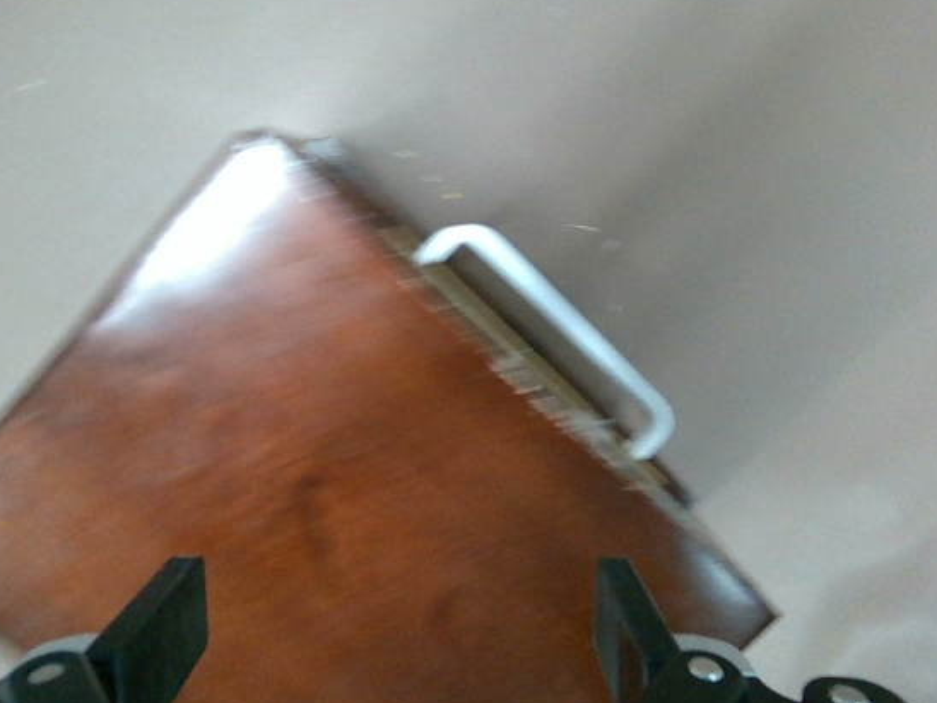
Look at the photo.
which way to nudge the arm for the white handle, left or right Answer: right
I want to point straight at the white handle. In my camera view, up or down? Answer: up
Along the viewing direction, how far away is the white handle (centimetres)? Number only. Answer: 33
